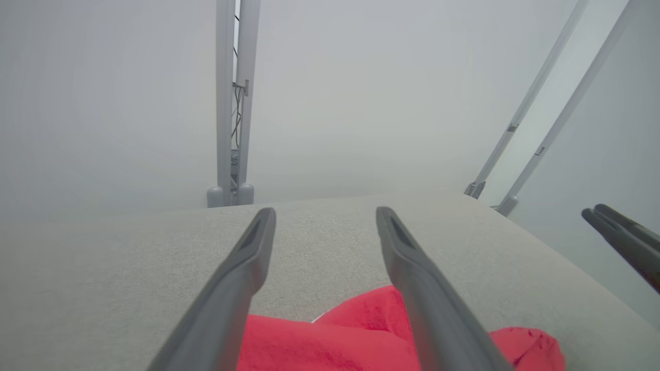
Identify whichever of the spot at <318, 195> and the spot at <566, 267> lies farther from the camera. the spot at <318, 195>
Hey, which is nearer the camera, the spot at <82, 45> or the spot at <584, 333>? the spot at <584, 333>
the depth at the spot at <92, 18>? 0.379 metres
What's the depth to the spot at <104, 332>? 0.201 metres
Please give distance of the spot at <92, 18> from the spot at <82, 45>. 0.046 metres
